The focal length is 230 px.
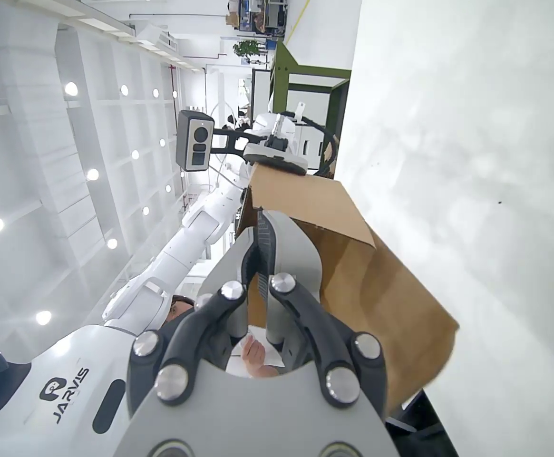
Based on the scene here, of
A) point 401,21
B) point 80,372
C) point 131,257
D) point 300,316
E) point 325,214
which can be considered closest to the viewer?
point 300,316

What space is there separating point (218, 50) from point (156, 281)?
19.552 ft

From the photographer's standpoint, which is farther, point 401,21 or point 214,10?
point 214,10

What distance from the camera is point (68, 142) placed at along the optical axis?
3370mm

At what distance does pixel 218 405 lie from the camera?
5.2cm

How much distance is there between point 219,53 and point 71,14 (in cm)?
283.2

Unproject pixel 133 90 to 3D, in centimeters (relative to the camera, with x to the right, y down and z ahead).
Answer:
(-299.2, -289.9, 440.9)

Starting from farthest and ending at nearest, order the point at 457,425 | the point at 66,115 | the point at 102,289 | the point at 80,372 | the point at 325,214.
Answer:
1. the point at 102,289
2. the point at 66,115
3. the point at 80,372
4. the point at 457,425
5. the point at 325,214

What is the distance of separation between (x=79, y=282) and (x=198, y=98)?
4930mm

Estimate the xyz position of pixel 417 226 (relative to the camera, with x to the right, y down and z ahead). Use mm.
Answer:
(208, -5, 330)

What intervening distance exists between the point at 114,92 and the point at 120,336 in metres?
5.333

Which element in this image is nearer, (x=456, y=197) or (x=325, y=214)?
(x=325, y=214)

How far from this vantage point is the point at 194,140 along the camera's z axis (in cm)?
25.5

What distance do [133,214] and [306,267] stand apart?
577.5 centimetres

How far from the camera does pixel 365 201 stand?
18.69 inches

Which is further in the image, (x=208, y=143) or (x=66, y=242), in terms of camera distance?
(x=66, y=242)

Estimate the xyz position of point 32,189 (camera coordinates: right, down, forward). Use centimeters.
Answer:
(-368.9, -57.5, 306.1)

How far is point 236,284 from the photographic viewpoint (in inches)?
3.32

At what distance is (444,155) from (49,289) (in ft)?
16.118

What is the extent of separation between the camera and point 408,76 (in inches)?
13.08

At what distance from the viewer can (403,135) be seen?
352 millimetres

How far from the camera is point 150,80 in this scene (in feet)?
15.903

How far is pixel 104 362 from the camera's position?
322 mm
